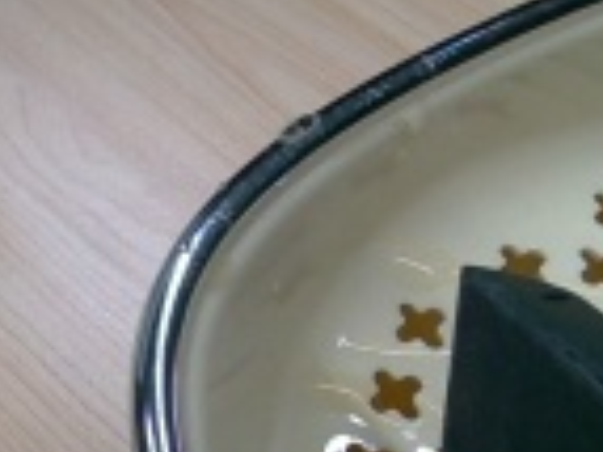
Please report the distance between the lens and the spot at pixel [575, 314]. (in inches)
3.8 inches
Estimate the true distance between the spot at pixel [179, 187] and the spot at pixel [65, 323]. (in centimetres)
5.4 centimetres
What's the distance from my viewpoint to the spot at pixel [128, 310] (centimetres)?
23.6 centimetres
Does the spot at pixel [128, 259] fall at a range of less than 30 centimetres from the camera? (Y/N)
Y
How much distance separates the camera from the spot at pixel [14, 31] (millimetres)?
287 millimetres
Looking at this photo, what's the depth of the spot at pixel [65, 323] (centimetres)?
23.1 centimetres
